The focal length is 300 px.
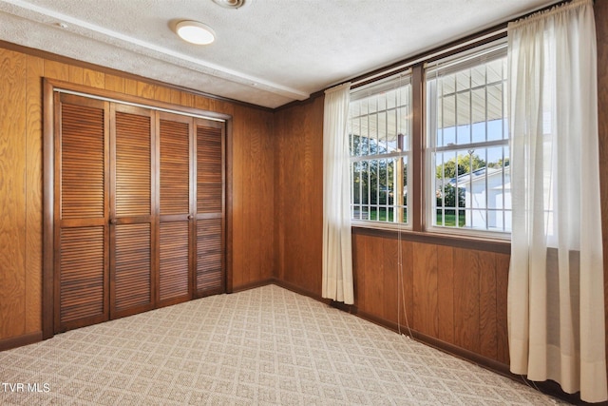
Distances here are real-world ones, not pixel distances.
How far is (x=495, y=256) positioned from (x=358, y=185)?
1519 millimetres

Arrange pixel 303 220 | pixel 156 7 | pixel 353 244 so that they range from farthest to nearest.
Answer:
pixel 303 220, pixel 353 244, pixel 156 7

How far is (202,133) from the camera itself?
3.73 metres

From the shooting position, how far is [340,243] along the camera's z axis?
10.9 feet

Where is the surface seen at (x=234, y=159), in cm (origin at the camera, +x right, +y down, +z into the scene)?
(-92, -58, 400)

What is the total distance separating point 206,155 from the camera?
3.77 m

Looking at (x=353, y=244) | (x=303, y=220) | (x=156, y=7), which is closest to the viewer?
(x=156, y=7)

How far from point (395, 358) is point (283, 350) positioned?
904 mm

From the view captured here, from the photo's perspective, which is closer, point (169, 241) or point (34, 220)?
point (34, 220)

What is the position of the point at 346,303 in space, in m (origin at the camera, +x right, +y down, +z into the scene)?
(0.45, 1.08, 3.25)

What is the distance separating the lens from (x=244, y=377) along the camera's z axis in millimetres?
2139

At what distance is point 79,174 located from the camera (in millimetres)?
2891

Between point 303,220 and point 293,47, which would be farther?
point 303,220

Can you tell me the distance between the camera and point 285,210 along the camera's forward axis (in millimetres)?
4266

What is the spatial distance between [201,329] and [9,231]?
5.93 feet

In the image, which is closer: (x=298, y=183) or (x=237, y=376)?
(x=237, y=376)

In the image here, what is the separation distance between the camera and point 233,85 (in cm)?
343

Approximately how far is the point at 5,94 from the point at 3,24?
574 mm

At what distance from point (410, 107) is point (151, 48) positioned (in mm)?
2347

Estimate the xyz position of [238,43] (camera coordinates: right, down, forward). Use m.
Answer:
(-0.54, -1.34, 2.54)

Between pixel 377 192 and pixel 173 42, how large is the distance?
233 cm

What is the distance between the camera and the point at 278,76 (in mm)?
3256

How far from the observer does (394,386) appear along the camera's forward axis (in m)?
2.05
